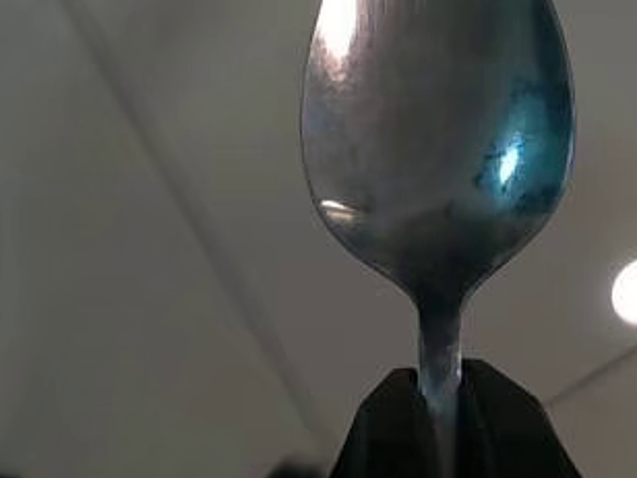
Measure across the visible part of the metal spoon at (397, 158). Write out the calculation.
Physical size: about 4.0 cm
Endpoints: (302, 158), (571, 158)
Size in pixels = 571 - 302 = 269 px
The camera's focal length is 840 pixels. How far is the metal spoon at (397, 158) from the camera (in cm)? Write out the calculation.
Distance = focal length * physical size / size in pixels = 840 * 4.0 / 269 = 12.5 cm
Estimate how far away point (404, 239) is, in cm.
11.8
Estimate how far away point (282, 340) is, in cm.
73.5
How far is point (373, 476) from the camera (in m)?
0.077
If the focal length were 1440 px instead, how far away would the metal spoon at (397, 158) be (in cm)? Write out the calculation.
Distance = focal length * physical size / size in pixels = 1440 * 4.0 / 269 = 21.4 cm
